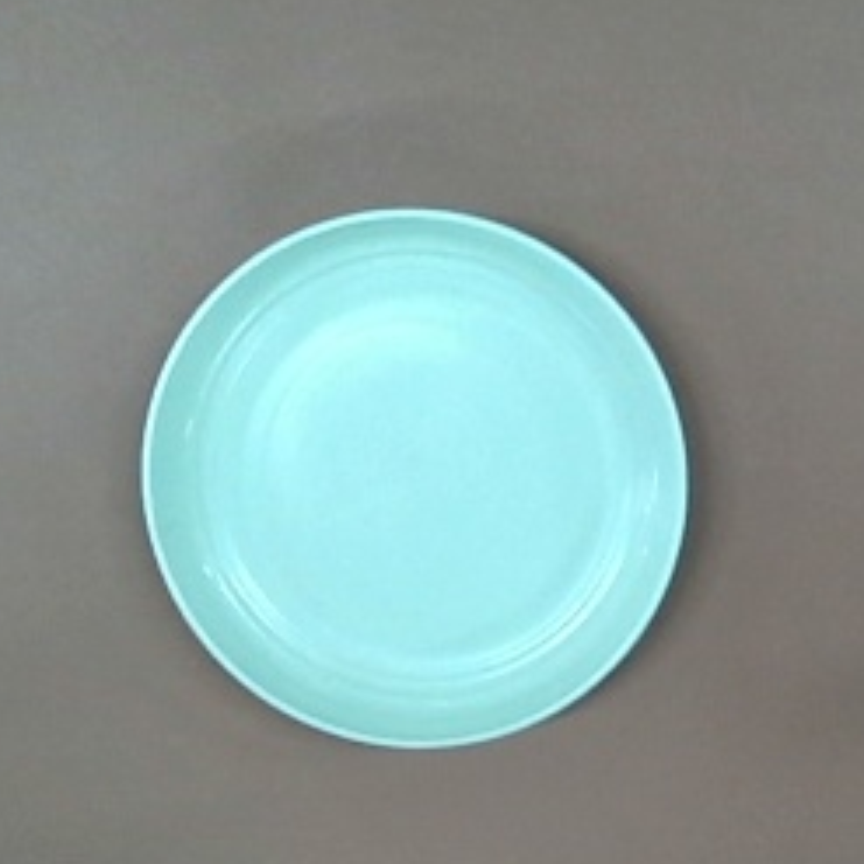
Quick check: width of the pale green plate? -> For the pale green plate, the width is 20.0 cm.
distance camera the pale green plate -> The picture puts the pale green plate at a depth of 51.4 cm.
